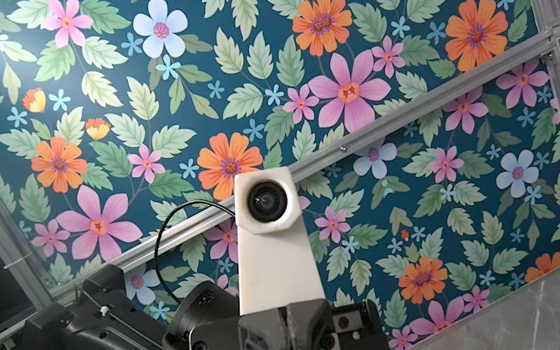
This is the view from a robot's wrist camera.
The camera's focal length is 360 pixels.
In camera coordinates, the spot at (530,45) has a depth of 65.1cm.
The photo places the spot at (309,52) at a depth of 67.1cm.
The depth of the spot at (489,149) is 70.3cm.
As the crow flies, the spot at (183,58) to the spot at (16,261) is 43.8cm.
